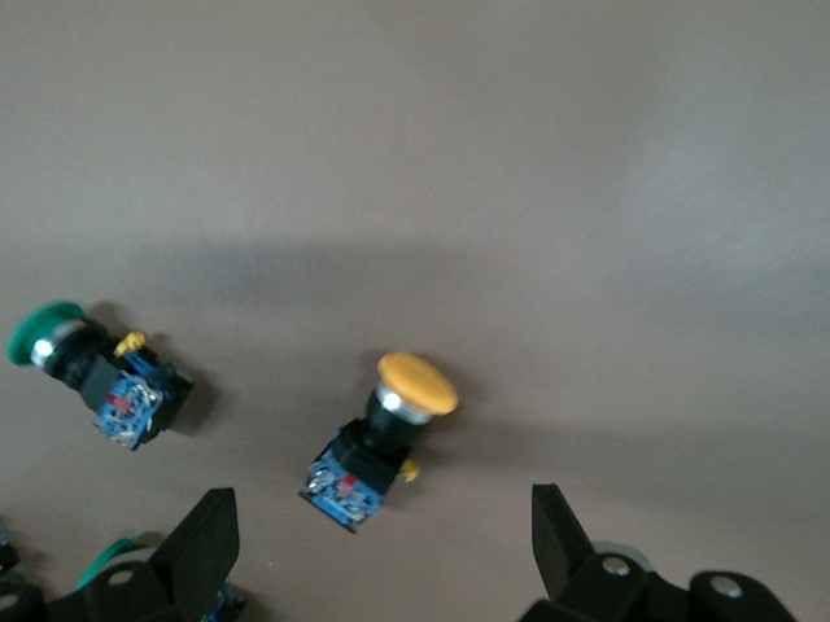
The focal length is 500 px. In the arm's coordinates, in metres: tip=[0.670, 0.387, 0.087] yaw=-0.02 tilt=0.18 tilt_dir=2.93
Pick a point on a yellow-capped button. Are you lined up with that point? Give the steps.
Yellow-capped button: pixel (376, 433)
Where the gripper would land: (414, 438)
Gap right in the picture: about -0.016 m
Gap up in the picture: about 0.003 m
Picture right, in the arm's axes = (cos(yaw), sin(yaw)) = (cos(-0.02), sin(-0.02)) = (1.000, -0.020)
Picture up, in the arm's axes = (-sin(yaw), cos(yaw)) = (0.020, 1.000)
Move = gap right * picture right + gap up * picture up = -0.016 * (1.000, -0.020) + 0.003 * (0.020, 1.000) = (-0.016, 0.003) m
New position = tip + move = (0.670, 0.387) + (-0.016, 0.003) = (0.654, 0.390) m
Length of the move = sqrt((-0.016)^2 + 0.003^2) = 0.016 m
Lined up (within 0.02 m)? 0.016 < 0.02, so yes
